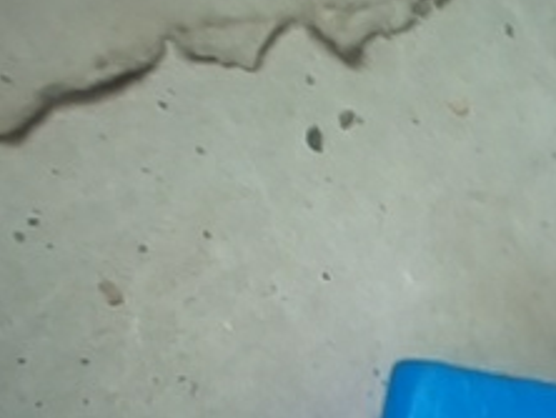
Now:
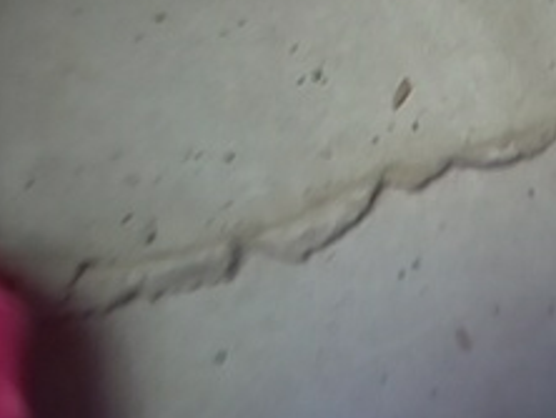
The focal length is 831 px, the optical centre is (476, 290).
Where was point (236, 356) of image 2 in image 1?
out of view
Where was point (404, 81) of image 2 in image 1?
out of view
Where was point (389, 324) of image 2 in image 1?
[13, 296]
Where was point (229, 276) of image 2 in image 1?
out of view
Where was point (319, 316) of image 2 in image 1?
out of view
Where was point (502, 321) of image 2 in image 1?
[151, 257]
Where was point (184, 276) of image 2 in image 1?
out of view
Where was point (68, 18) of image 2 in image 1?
out of view
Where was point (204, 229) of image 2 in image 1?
out of view
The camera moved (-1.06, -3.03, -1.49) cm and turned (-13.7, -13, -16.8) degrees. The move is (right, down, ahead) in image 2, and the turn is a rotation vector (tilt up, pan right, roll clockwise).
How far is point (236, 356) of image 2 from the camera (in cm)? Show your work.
Match in image 1: out of view, so can't triangulate
Estimated depth ≈ 9.1 cm
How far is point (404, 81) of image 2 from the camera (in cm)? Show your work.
Match in image 1: out of view, so can't triangulate
Estimated depth ≈ 9.1 cm
